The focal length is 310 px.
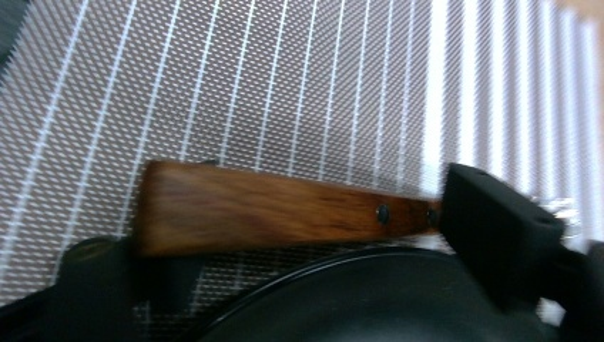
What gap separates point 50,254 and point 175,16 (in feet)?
0.284

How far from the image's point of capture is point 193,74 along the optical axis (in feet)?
0.359

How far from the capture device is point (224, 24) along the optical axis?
11.6 centimetres

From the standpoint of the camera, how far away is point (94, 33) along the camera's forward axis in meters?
0.099

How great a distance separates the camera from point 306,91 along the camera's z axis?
0.412 ft

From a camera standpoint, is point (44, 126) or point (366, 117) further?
point (366, 117)

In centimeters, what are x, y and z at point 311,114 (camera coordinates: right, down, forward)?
(0.4, -2.3, 12.5)

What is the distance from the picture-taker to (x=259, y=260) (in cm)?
9.6

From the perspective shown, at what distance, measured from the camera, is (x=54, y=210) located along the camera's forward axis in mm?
89

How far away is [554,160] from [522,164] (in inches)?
1.21

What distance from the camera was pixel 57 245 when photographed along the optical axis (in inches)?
3.47

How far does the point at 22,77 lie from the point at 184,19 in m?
0.053

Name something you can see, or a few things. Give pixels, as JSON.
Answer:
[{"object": "wood-handled fork", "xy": [278, 214]}]

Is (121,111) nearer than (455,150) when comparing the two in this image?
Yes

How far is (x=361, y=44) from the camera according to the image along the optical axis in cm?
13.9

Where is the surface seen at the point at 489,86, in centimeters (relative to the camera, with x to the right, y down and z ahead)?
(10.3, -4.7, 16.8)

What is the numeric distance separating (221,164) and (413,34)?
4.50 inches

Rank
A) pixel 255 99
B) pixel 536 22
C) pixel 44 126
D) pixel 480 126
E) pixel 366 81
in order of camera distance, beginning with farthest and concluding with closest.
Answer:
pixel 536 22
pixel 480 126
pixel 366 81
pixel 255 99
pixel 44 126
